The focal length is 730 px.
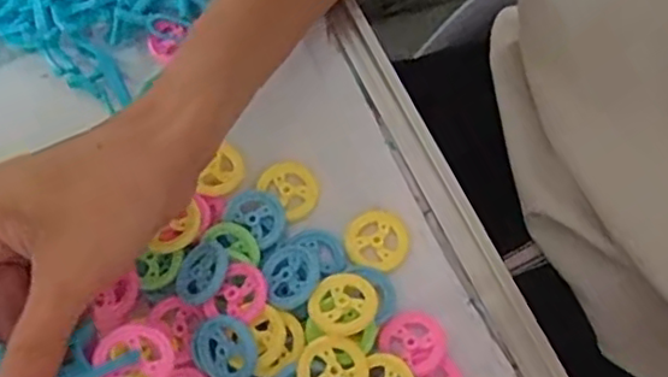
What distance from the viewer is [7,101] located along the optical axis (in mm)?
387

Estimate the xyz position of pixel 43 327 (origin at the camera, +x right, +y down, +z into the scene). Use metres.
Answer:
(-0.103, 0.049, 0.261)

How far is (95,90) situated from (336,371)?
7.57 inches

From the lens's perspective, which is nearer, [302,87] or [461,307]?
[461,307]

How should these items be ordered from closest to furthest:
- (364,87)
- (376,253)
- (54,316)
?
1. (54,316)
2. (376,253)
3. (364,87)

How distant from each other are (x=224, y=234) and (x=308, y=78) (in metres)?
0.117

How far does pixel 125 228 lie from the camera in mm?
276

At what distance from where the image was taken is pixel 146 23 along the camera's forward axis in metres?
0.378

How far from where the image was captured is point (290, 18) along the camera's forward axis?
340mm

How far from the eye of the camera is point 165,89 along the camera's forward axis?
294 mm

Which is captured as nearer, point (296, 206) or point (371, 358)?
point (371, 358)

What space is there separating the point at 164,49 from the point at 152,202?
133 millimetres

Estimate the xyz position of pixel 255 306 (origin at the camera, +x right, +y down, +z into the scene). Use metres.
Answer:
(-0.034, 0.051, 0.316)

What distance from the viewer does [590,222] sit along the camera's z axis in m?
0.416

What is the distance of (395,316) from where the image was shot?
1.086ft

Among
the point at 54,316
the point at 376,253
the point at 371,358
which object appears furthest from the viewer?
the point at 376,253

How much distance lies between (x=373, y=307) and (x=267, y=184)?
0.282ft

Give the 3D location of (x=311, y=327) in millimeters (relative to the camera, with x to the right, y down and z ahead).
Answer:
(-10, 59, 310)

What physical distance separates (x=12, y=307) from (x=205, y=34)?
131mm

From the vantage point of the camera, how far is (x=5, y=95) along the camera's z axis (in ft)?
1.272

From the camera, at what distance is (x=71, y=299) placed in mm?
266

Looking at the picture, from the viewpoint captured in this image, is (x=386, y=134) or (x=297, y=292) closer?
(x=297, y=292)

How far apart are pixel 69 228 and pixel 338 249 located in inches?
4.89
